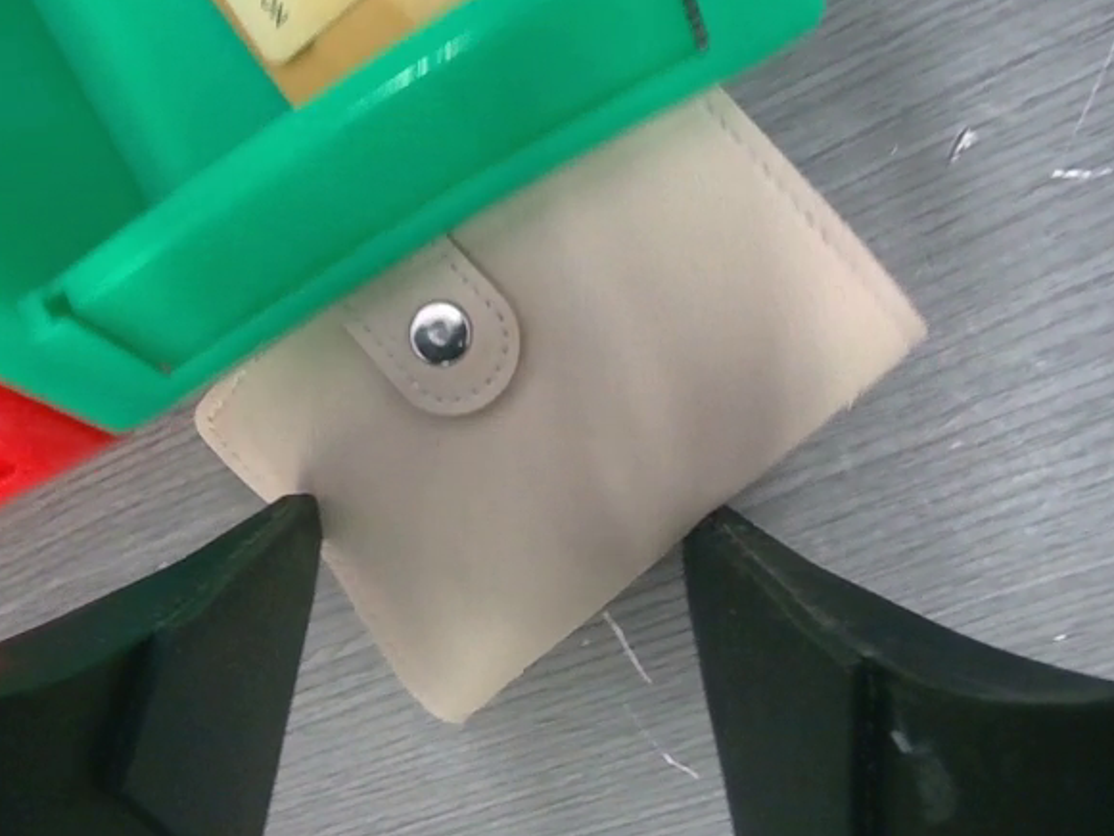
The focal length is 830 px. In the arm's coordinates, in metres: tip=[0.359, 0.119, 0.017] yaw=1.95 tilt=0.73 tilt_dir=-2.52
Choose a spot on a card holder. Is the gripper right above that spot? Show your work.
Card holder: at (683, 313)
Going straight down, the gripper lands at: (498, 516)
Error right in the picture ~ 0.032 m
Error up in the picture ~ 0.037 m
Picture right, in the arm's axes = (cos(yaw), sin(yaw)) = (cos(1.95), sin(1.95)) = (-0.370, 0.929)
Picture up, in the arm's axes = (-sin(yaw), cos(yaw)) = (-0.929, -0.370)
Move = error right * picture right + error up * picture up = 0.032 * (-0.370, 0.929) + 0.037 * (-0.929, -0.370) = (-0.046, 0.016) m
New position = tip + move = (0.359, 0.119) + (-0.046, 0.016) = (0.313, 0.135) m
Length of the move = sqrt((-0.046)**2 + 0.016**2) = 0.049 m
Lined up (within 0.02 m)? 0.049 >= 0.02, so no
